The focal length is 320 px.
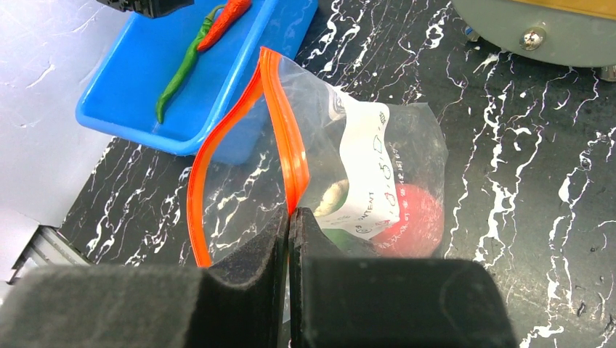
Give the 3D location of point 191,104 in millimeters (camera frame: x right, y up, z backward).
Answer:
(-218, 136, -584)

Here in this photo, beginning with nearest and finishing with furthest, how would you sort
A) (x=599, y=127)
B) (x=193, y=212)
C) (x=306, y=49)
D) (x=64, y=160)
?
(x=193, y=212) → (x=599, y=127) → (x=306, y=49) → (x=64, y=160)

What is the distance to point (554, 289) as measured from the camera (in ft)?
0.96

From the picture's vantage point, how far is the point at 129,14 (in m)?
0.64

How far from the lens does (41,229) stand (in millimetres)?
636

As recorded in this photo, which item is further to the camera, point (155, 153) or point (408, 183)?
point (155, 153)

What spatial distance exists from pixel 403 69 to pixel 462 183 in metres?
0.18

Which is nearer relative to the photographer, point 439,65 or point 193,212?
point 193,212

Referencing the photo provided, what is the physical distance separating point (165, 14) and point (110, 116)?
0.817ft

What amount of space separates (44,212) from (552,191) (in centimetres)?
84.2

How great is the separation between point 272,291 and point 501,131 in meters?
0.37

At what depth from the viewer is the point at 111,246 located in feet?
1.77

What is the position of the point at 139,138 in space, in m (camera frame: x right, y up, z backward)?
(-0.222, 0.050, -0.411)

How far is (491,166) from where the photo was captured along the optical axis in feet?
1.16

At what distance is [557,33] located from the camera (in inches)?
12.18

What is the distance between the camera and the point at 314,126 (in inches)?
7.07

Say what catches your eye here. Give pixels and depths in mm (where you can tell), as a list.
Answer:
- pink-red fruit (415, 217)
- white label (367, 174): 191 mm

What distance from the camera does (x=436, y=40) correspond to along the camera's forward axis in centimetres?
43.7
